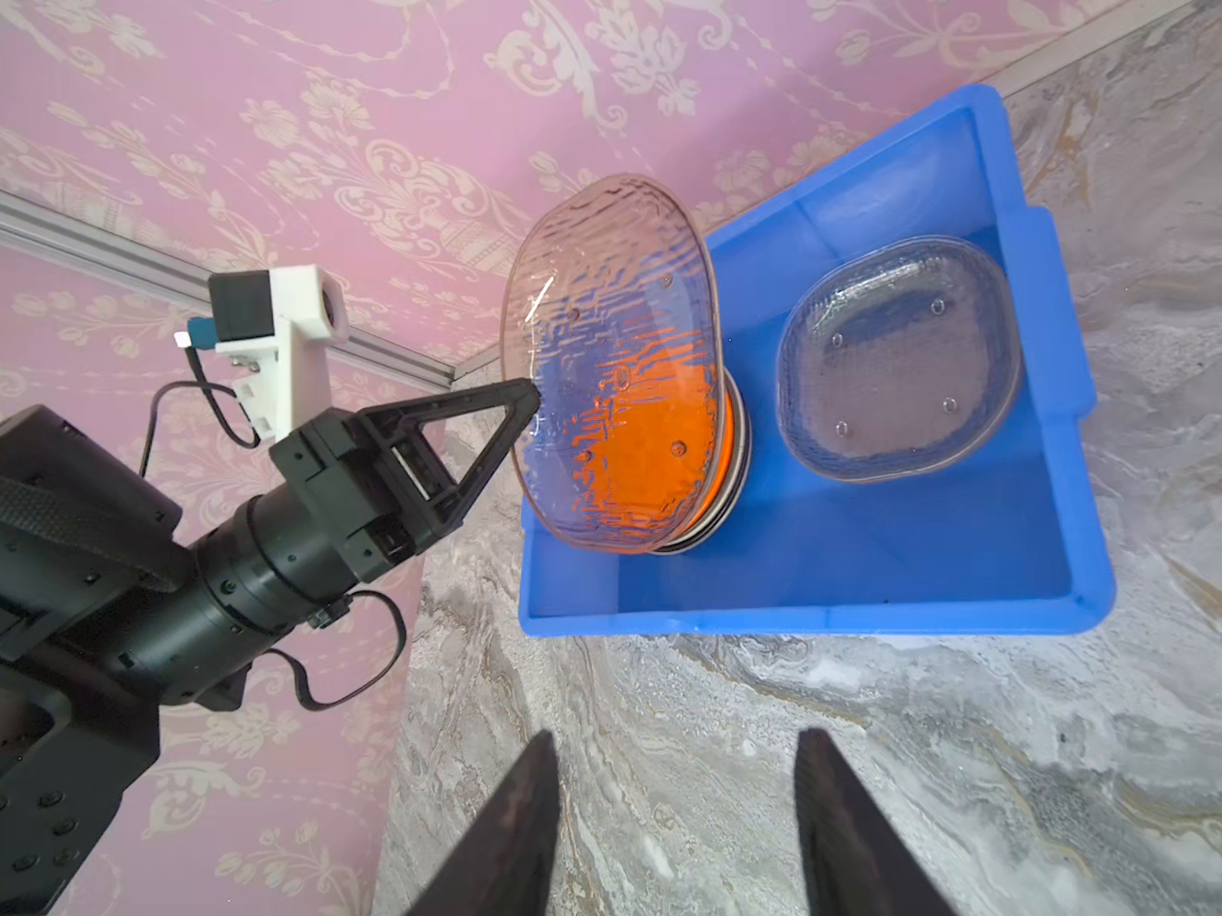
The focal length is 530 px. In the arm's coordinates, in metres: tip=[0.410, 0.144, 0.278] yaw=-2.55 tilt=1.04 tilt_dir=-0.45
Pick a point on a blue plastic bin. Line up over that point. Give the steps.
Blue plastic bin: at (970, 547)
Going straight down, the gripper lands at: (992, 704)
Error right in the image ≈ 0.006 m, after correcting for the viewing angle (in raw pixels, the point is left of the landing spot)
Error up in the image ≈ 0.078 m
Image right, in the arm's axes = (cos(yaw), sin(yaw)) = (cos(-2.55), sin(-2.55)) = (-0.830, -0.558)
Image up, in the arm's axes = (-sin(yaw), cos(yaw)) = (0.558, -0.830)
Move = error right · image right + error up · image up = 0.006 · (-0.830, -0.558) + 0.078 · (0.558, -0.830) = (0.039, -0.068) m
Goal = tip + move = (0.410, 0.144) + (0.039, -0.068) = (0.449, 0.076) m
Distance to move = √(0.039² + (-0.068)²) = 0.078 m
Lined up to begin with (within 0.02 m)? 0.078 ≥ 0.02, so no
